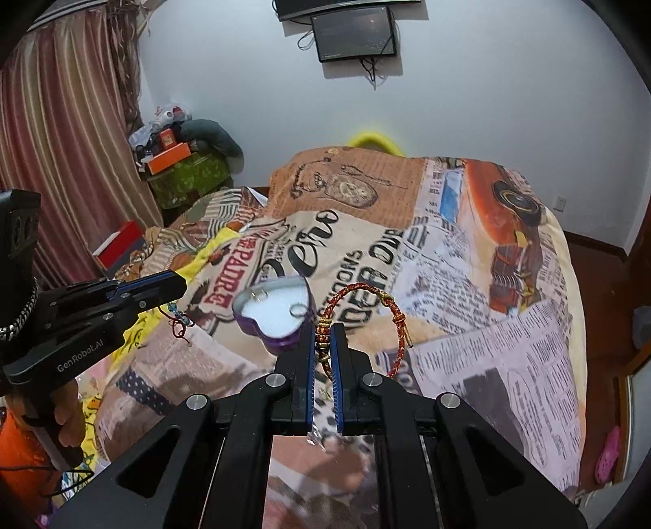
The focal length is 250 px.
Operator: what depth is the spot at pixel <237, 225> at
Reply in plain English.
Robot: The depth of the spot at pixel <237, 225> is 93.7 cm.
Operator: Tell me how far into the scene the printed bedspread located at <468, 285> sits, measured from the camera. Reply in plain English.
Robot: The printed bedspread located at <468, 285> appears at a camera distance of 31.5 cm.
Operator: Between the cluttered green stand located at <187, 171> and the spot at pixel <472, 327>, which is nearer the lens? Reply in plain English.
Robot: Between the spot at pixel <472, 327> and the cluttered green stand located at <187, 171>, the one closer to the camera is the spot at pixel <472, 327>.
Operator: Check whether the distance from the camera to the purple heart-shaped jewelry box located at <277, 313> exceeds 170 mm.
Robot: Yes.
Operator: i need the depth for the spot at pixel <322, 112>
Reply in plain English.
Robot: The camera sees the spot at pixel <322, 112> at a depth of 121.0 cm.
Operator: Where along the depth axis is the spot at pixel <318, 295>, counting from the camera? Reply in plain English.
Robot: Along the camera's viewing axis, the spot at pixel <318, 295> is 33.8 cm out.
